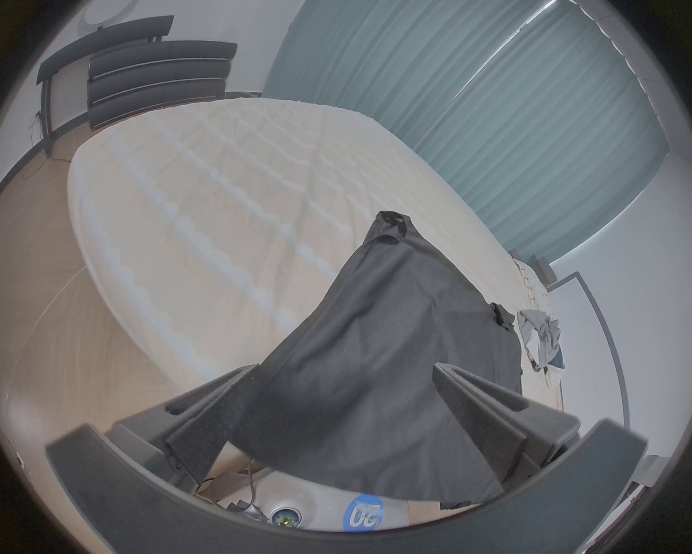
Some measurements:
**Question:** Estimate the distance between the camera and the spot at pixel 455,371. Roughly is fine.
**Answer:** 7cm

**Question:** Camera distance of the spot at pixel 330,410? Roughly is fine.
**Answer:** 13cm

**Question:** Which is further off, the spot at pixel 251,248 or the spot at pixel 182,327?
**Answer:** the spot at pixel 251,248

